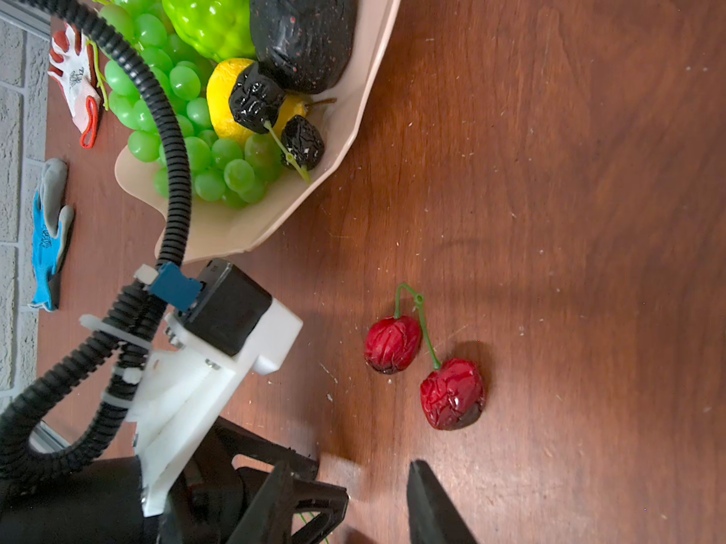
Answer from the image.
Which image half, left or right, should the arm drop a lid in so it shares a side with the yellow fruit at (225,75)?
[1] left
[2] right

[1]

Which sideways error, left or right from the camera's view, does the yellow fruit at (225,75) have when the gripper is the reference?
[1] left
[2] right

[1]

